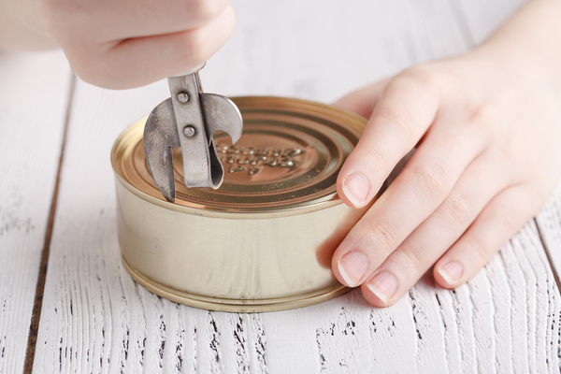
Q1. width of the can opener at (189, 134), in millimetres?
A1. roughly 32 millimetres

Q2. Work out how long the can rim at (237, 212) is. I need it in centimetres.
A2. roughly 9.0 centimetres

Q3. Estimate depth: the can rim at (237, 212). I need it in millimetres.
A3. roughly 313 millimetres

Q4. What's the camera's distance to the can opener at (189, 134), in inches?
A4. roughly 12.2 inches

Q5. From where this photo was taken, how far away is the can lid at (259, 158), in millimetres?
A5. roughly 361 millimetres

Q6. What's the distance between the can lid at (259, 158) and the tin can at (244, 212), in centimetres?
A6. roughly 5.2 centimetres

